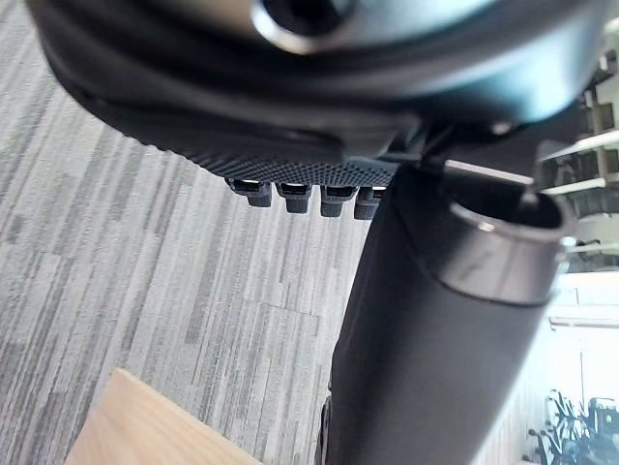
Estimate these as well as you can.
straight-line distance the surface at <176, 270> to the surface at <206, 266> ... 7.1 centimeters
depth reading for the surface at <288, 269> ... 89.9 centimeters
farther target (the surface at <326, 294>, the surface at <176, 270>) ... the surface at <326, 294>
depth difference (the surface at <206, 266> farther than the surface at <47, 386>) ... 22.7 centimeters
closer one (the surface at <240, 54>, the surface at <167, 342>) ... the surface at <240, 54>
